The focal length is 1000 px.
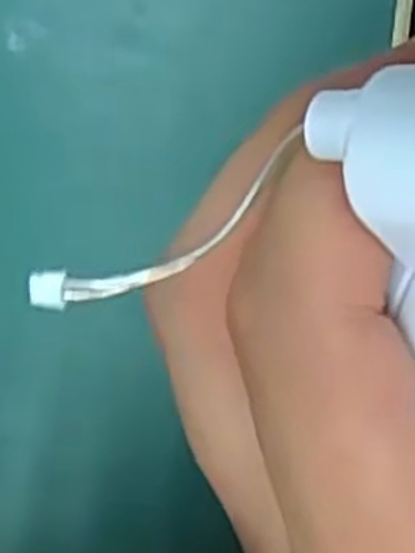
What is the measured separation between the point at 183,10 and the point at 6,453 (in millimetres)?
105

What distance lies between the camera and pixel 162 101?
220mm

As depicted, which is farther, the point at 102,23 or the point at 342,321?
the point at 102,23

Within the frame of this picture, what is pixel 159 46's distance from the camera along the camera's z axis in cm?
22.6

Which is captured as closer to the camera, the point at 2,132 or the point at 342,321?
the point at 342,321

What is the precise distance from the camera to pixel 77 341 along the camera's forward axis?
20.6 cm

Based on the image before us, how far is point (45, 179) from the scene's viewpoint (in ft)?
0.705

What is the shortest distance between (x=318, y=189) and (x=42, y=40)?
0.131 metres

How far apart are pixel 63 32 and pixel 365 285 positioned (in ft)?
0.448

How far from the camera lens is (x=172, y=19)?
8.96 inches

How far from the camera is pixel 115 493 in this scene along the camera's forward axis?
7.64 inches

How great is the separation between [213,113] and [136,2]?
0.112 ft

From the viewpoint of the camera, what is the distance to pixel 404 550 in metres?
0.114

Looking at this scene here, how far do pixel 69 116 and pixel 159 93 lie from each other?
0.020 meters

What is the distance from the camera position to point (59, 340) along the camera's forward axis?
0.206m

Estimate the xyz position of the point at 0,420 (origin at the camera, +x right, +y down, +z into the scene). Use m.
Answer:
(-0.042, 0.029, 0.200)

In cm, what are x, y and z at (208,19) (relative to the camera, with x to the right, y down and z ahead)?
(0.0, -5.7, 22.7)

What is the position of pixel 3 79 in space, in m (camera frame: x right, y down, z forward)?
(-0.046, -0.044, 0.225)

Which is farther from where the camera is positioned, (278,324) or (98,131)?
(98,131)

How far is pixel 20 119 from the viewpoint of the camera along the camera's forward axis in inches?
8.71
